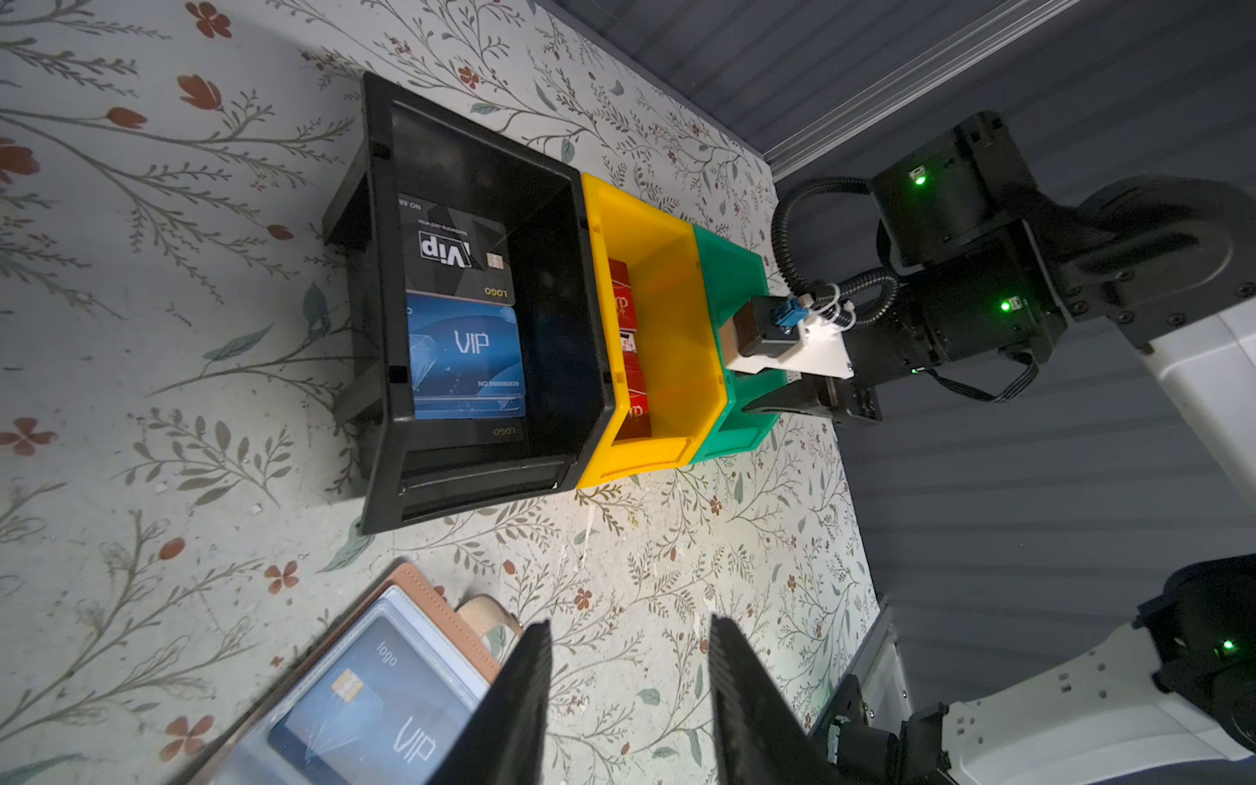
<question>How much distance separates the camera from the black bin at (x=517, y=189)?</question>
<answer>26.0 centimetres</answer>
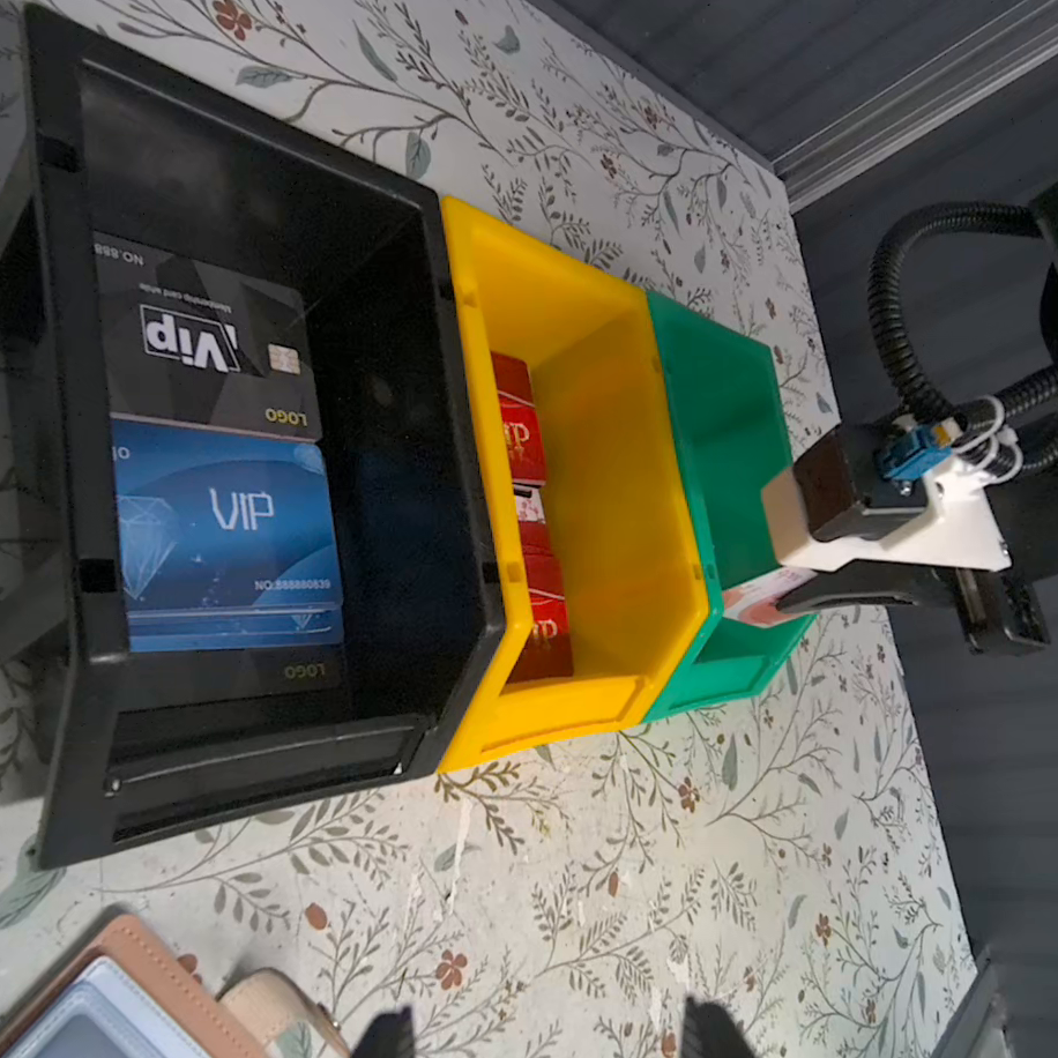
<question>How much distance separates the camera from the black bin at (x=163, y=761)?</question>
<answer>19.5 centimetres</answer>
